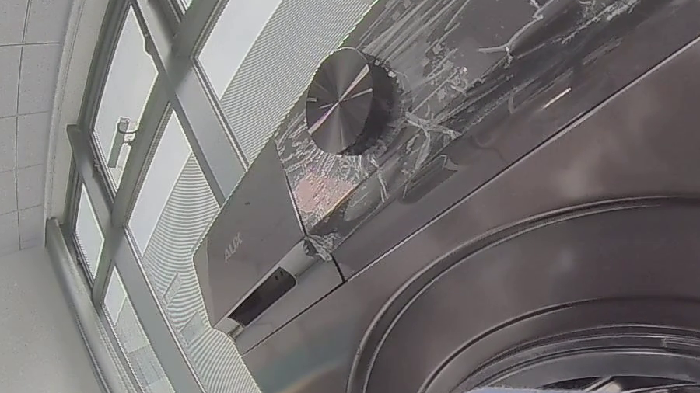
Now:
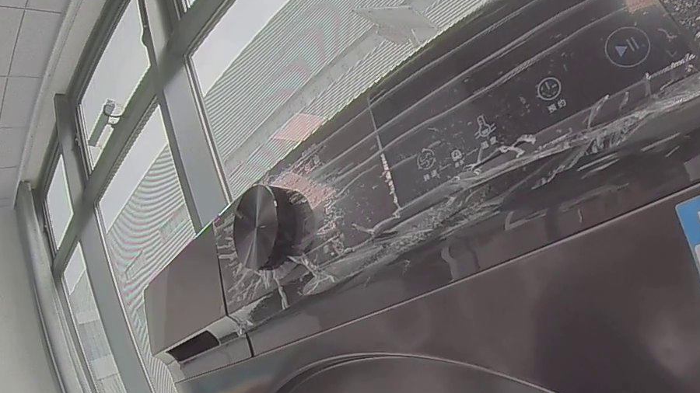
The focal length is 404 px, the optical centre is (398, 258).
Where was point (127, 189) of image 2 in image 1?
[156, 206]
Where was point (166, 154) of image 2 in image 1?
[191, 162]
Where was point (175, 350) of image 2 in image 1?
[239, 311]
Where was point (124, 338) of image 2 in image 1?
[176, 358]
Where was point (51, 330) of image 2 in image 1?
[100, 359]
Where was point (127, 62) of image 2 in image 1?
[134, 76]
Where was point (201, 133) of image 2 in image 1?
[223, 135]
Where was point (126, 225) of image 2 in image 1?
[161, 243]
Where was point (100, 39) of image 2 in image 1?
[103, 60]
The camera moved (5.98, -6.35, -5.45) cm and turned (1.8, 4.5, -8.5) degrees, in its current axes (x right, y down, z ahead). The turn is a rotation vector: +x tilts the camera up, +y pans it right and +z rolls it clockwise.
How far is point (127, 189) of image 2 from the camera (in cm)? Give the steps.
In image 1: (156, 206)
Lens distortion: too large to triangulate
Estimated depth ≈ 202.0 cm
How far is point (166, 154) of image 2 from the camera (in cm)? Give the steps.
In image 1: (191, 162)
Lens distortion: too large to triangulate
Estimated depth ≈ 170.9 cm
